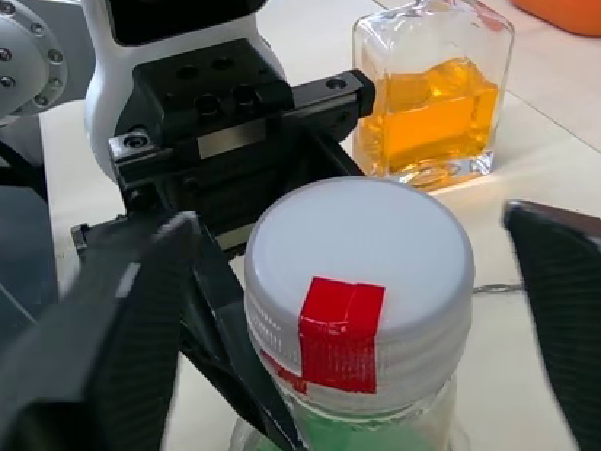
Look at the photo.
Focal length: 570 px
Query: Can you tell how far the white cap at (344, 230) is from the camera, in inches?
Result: Along the camera's viewing axis, the white cap at (344, 230) is 3.4 in out.
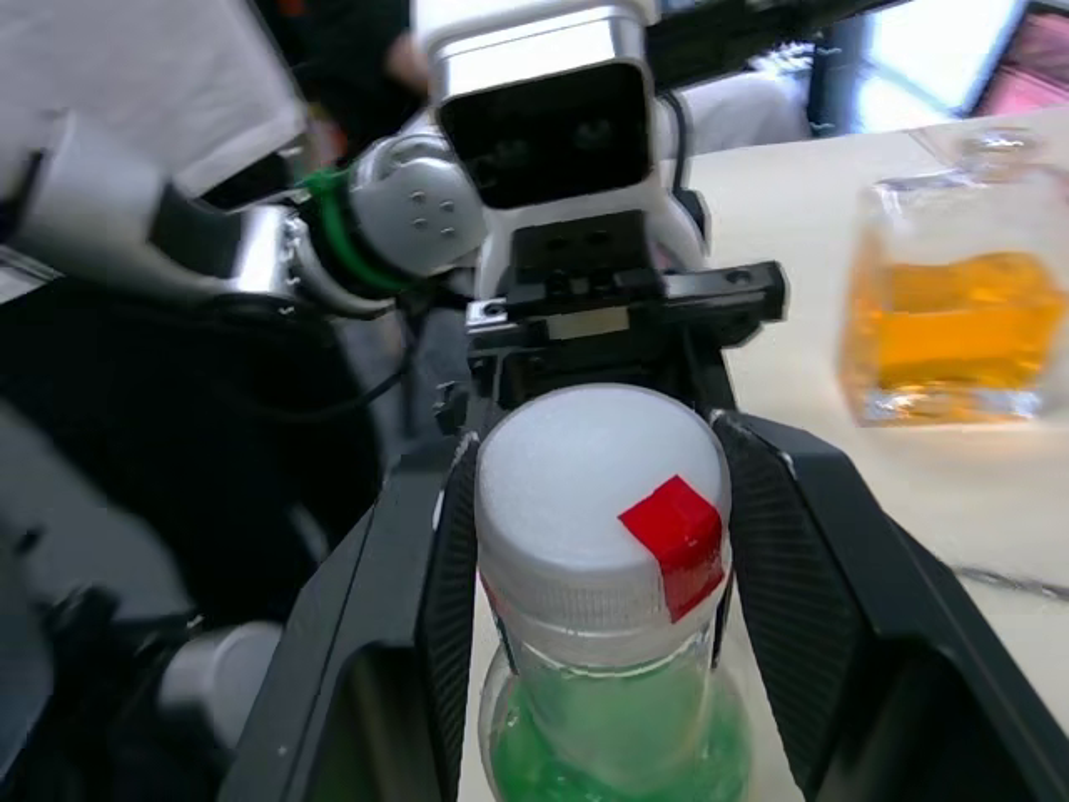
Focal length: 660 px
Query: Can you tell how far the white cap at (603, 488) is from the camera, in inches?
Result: Along the camera's viewing axis, the white cap at (603, 488) is 3.4 in out.
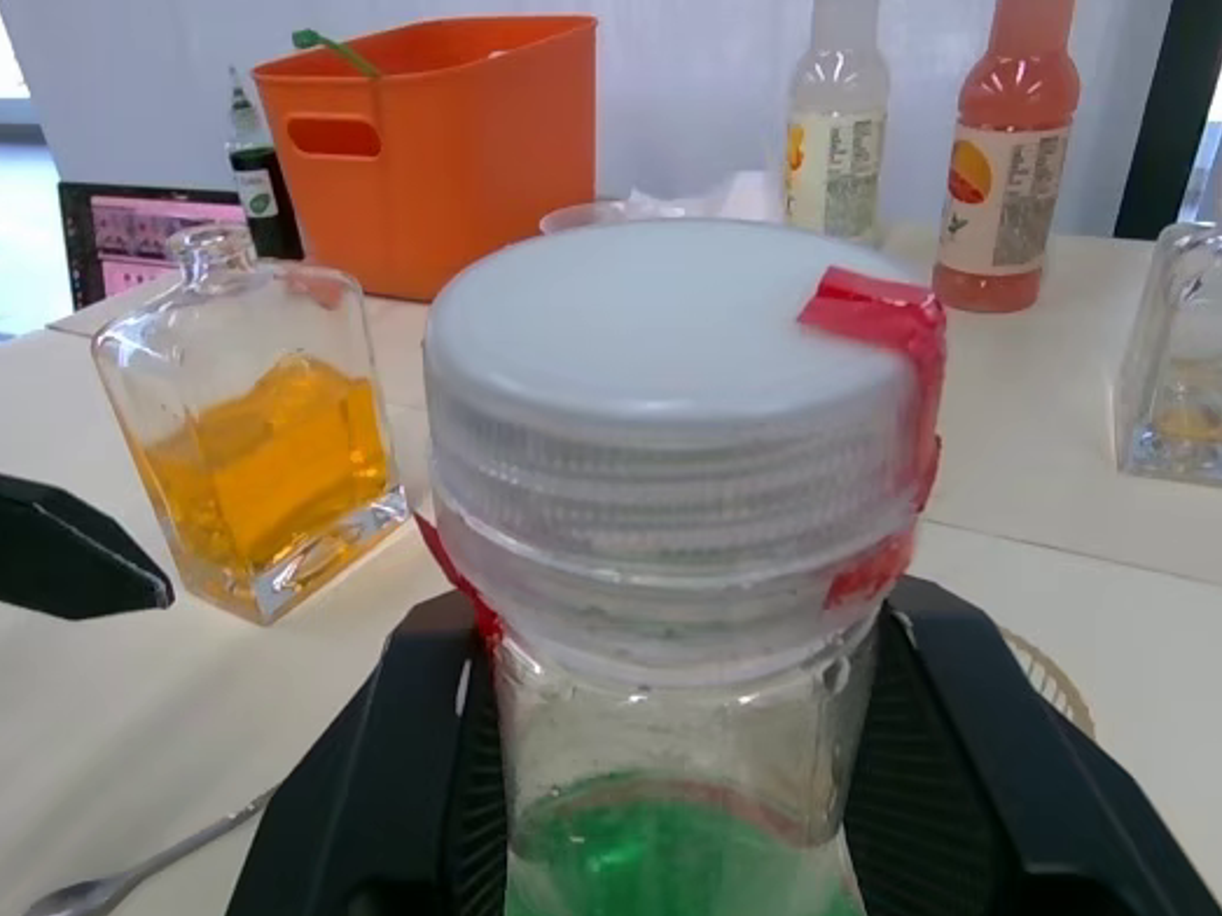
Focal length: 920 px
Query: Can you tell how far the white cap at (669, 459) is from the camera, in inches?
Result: Along the camera's viewing axis, the white cap at (669, 459) is 2.2 in out.
